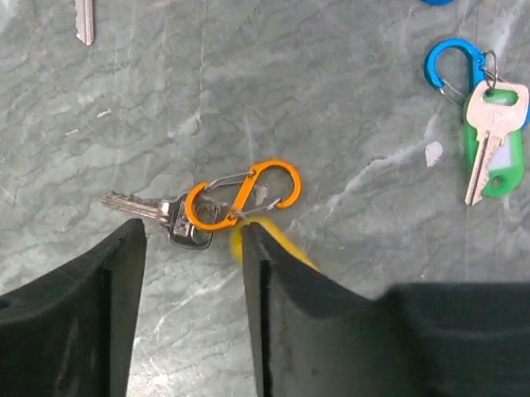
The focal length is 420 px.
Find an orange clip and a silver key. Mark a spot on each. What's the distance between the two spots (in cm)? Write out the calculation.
Orange clip: at (230, 218), depth ≈ 18.3 cm
Silver key: at (494, 121), depth ≈ 17.6 cm
Offset across the image ≈ 12.0 cm
Depth offset = 18.3 - 17.6 = 0.7 cm
Straight-line distance = √(offset across the image² + depth offset²) = √(12.0² + 0.7²) = 12.0 cm
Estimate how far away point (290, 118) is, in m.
0.185
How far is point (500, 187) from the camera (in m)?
0.180
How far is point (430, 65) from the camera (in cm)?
17.9
